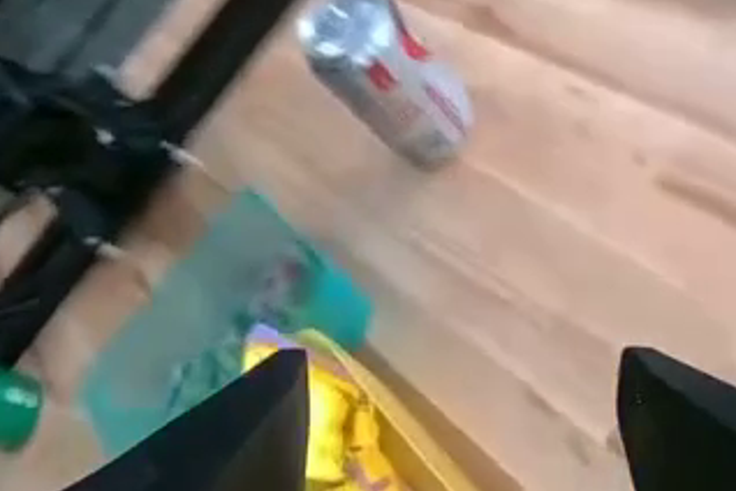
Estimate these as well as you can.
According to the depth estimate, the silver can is 457 mm from the camera.
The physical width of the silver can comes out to 58 mm.
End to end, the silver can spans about 131 mm.
